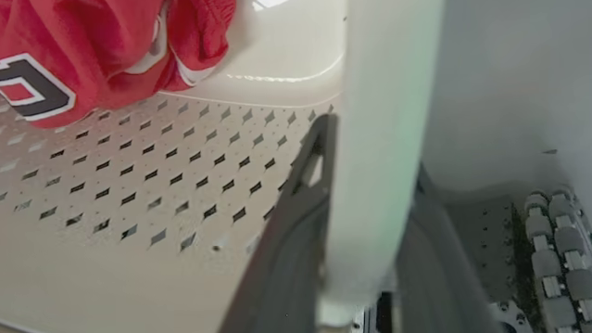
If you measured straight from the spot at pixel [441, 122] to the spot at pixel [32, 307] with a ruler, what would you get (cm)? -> roughly 39.6 centimetres
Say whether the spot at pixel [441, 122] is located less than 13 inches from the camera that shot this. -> No
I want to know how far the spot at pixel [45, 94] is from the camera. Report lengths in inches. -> It's roughly 7.8 inches from the lens.
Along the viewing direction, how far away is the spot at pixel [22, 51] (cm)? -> Depth: 18.5 centimetres.
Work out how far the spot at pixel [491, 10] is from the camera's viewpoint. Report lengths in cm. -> 39.1 centimetres or so.
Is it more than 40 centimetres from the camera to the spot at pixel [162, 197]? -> No
